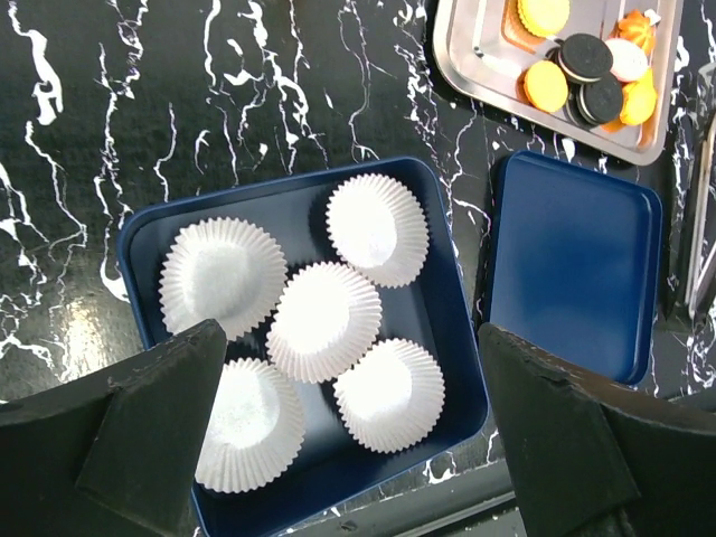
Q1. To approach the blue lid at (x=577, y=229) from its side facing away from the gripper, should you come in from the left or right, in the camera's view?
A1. right

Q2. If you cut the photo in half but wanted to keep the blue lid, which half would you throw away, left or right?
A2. left

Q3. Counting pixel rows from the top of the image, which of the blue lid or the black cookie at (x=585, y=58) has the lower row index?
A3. the black cookie

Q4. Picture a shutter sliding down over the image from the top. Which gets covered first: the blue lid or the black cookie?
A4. the black cookie

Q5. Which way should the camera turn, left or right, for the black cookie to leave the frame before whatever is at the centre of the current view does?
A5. left

